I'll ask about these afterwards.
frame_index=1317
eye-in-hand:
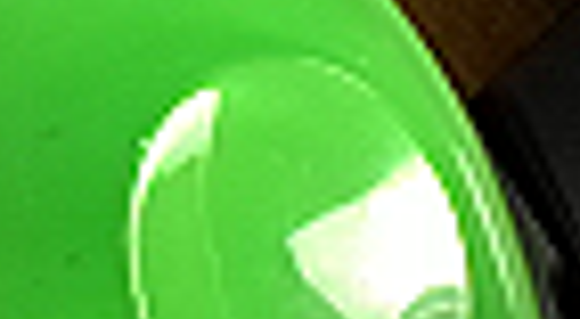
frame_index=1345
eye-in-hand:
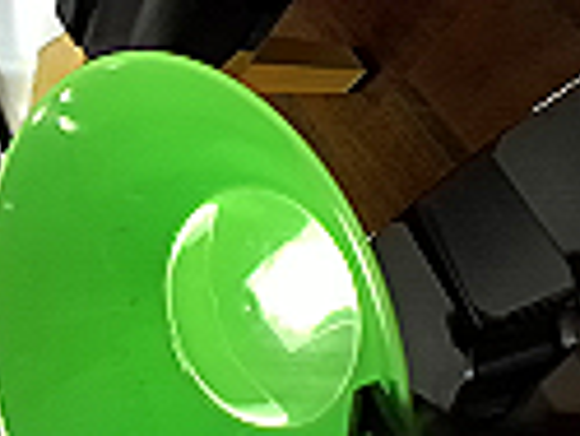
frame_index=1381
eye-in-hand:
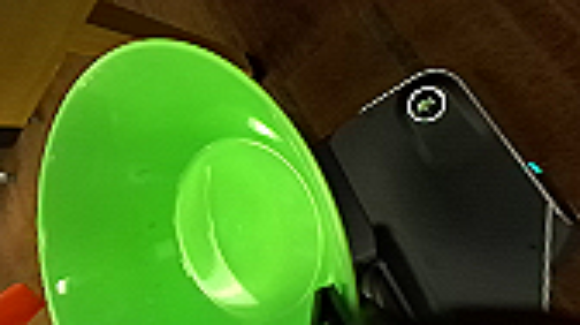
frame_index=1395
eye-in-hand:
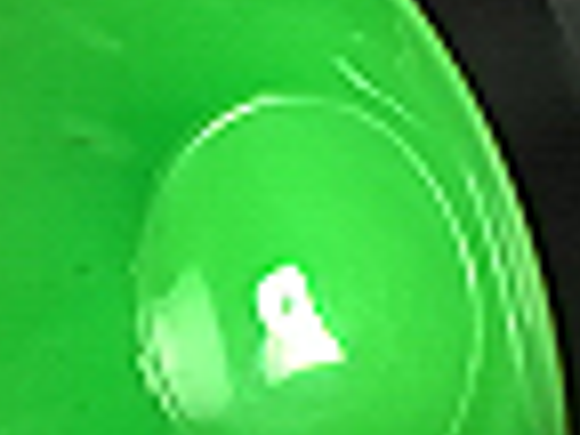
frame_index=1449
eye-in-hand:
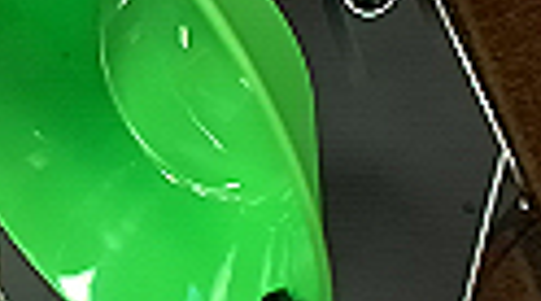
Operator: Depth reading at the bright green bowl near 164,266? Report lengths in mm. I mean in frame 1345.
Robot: 200 mm
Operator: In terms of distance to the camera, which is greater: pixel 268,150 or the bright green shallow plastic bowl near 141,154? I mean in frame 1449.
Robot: The bright green shallow plastic bowl near 141,154
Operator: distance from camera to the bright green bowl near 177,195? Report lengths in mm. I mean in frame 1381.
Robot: 197 mm
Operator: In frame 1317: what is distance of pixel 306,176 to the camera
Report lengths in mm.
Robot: 184 mm
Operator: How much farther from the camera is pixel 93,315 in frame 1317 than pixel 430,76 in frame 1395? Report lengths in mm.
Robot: 86 mm
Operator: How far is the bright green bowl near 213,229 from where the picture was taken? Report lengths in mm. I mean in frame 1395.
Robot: 196 mm
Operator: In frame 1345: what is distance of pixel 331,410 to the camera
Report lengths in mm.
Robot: 158 mm
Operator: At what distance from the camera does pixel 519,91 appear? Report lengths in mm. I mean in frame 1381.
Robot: 657 mm
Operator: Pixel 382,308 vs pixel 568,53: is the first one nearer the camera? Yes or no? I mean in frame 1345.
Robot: Yes
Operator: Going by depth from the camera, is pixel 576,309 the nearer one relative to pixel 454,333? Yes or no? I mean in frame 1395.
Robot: No
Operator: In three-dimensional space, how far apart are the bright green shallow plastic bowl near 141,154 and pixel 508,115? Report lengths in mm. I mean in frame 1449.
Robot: 617 mm
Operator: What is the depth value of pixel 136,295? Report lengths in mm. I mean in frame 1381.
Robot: 175 mm
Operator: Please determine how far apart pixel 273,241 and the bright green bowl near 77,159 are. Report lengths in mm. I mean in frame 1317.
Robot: 54 mm
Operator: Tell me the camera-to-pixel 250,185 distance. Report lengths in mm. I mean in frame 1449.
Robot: 180 mm
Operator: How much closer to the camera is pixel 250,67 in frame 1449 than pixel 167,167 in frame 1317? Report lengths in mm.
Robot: 114 mm
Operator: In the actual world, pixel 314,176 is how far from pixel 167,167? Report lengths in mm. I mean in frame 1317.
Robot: 43 mm
